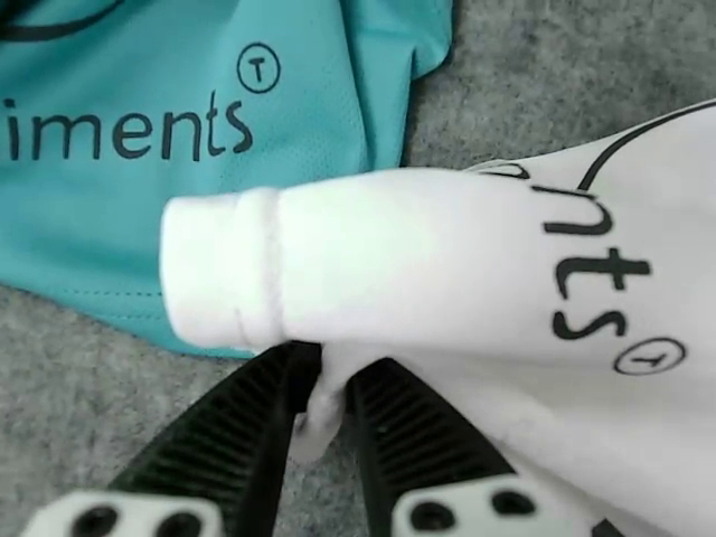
(1) In three-dimensional space, how far apart are the spot at pixel column 497, row 57 and the stitched cuff at column 247, row 270?
Solution: 3.8 inches
(2) Which is farther from the spot the photo was taken from, the stitched cuff at column 247, row 270 or the spot at pixel column 275, row 18?
Solution: the spot at pixel column 275, row 18
(3) Let me know the depth of the spot at pixel column 451, row 265.
Solution: 3.7 inches
(4) How far back from the lens is the spot at pixel column 394, row 266?
Solution: 3.8 inches
(5) I'm wondering how far the spot at pixel column 394, row 266 is from the spot at pixel column 275, row 18.
Solution: 2.9 inches
